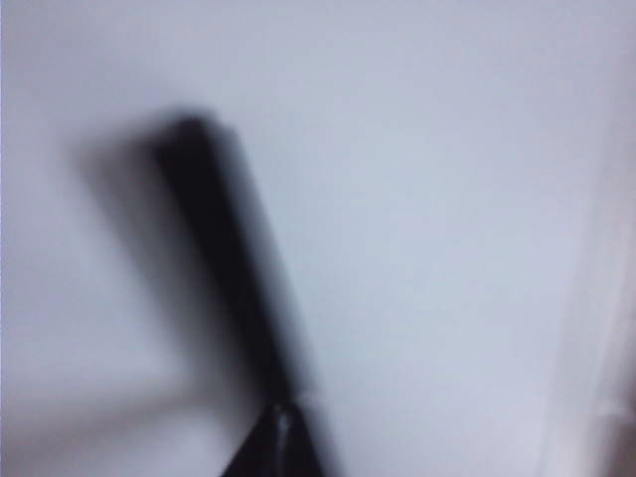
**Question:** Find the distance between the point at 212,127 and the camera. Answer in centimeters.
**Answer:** 9.3cm

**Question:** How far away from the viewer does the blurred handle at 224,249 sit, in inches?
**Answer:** 4.3in

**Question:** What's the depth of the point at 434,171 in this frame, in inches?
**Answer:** 4.4in

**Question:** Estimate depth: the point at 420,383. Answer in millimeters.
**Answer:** 156mm

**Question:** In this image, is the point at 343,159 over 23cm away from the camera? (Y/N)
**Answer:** N

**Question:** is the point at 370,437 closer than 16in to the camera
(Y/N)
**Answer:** Y

